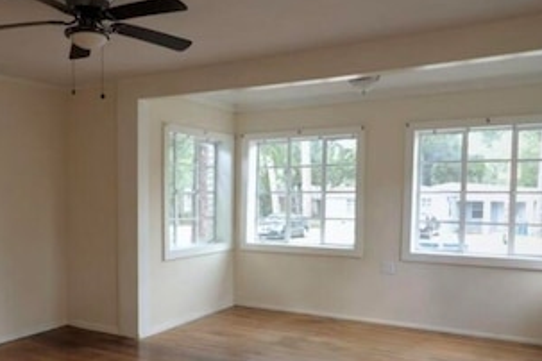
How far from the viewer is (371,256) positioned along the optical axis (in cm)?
625

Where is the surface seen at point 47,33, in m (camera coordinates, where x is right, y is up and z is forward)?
(-1.51, 1.00, 3.63)

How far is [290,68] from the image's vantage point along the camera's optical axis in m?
4.53

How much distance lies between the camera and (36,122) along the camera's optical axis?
5.21 m

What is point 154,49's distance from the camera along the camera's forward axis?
164 inches

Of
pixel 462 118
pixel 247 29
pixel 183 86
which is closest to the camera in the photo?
pixel 247 29

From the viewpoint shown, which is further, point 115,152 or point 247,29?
point 115,152

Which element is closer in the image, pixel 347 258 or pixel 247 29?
pixel 247 29

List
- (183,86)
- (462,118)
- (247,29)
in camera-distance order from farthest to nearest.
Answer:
(462,118) > (183,86) > (247,29)

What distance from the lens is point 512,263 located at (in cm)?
566

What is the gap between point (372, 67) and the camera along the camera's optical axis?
426 centimetres

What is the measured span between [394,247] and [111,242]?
297 centimetres

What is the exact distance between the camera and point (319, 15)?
142 inches

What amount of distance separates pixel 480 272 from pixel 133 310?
3393 mm

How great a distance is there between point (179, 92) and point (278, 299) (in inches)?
116

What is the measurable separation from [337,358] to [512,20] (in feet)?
9.20

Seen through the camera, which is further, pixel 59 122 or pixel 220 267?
pixel 220 267

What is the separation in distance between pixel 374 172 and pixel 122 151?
2.70 meters

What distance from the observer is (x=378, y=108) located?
625 cm

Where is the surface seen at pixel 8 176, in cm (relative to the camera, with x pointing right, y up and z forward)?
(-247, 6, 487)

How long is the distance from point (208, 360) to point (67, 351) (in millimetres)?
1293

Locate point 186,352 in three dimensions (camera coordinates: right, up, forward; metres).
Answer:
(-0.75, -1.55, 4.77)

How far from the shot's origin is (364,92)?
597cm
